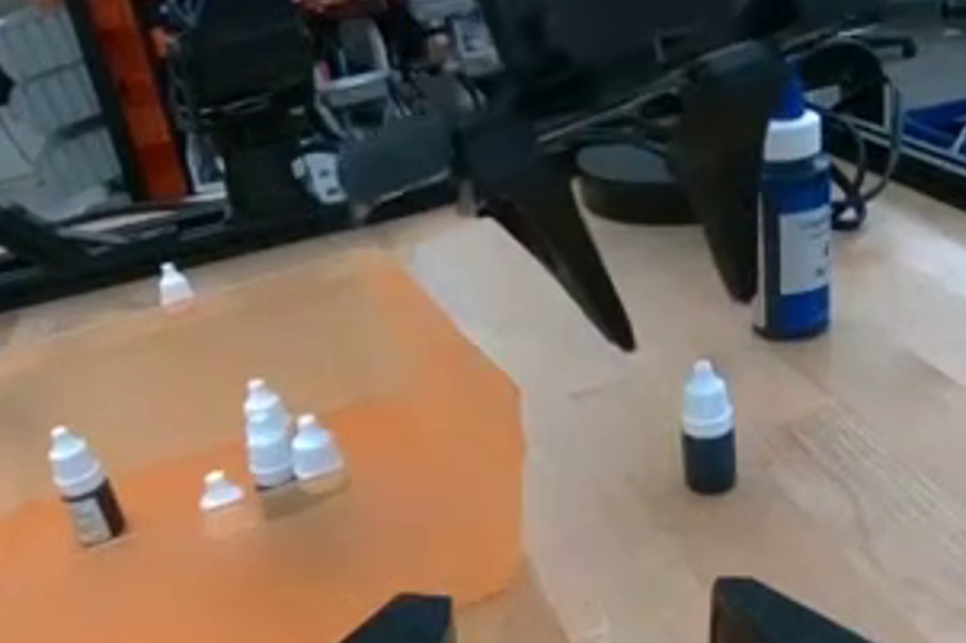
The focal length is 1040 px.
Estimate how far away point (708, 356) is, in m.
0.46
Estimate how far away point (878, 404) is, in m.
0.40
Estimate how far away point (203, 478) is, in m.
0.44
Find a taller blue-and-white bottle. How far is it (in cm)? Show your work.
Position in the image: (791, 219)
Opposite edges: (793, 340), (799, 94)
Span in pixels = √((799 - 793)² + (340 - 94)²) = 246 px
Physical span ≈ 10.4 cm
Depth = focal length × physical span / span in pixels = 1040 × 10.4 / 246 = 44.0 cm
